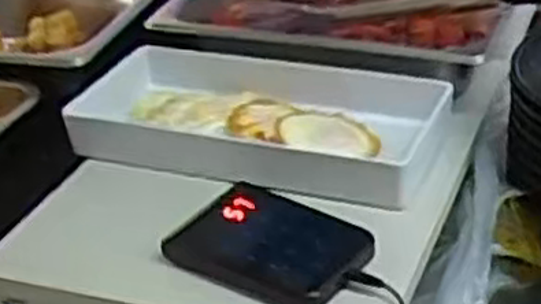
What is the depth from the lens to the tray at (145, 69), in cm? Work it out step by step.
Edge pixels: (71, 101), (434, 159)
True size across the line of sight ≈ 30.1 cm
Size in the image = √((434 - 71)² + (159 - 101)²) = 368 px
Focal length ≈ 950 px
Depth = focal length · true size / size in the image = 950 · 30.1 / 368 = 77.7 cm
